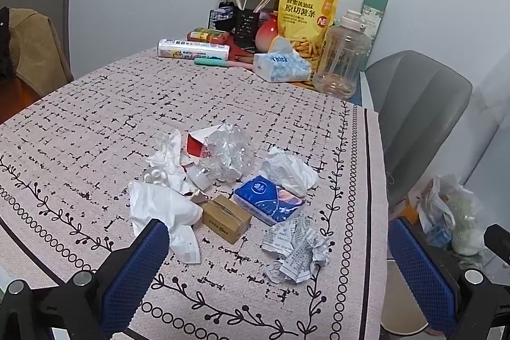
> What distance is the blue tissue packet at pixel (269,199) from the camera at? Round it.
32 centimeters, roughly.
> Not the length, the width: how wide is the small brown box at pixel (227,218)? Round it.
I'd put it at 5 centimeters.
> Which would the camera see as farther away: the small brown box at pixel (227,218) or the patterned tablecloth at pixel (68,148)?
I think the patterned tablecloth.
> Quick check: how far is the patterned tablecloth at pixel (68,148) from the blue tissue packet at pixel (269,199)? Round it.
I get 31 centimeters.
